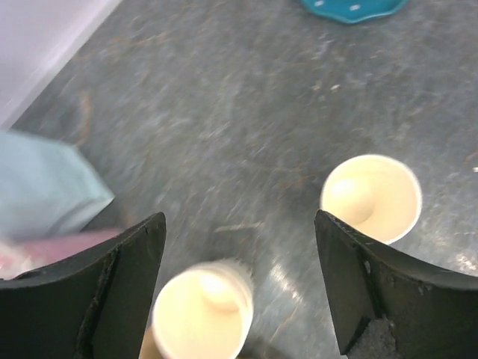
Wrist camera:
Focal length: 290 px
The distance from the fingertips to the teal plate at (347, 11) is 376 millimetres.
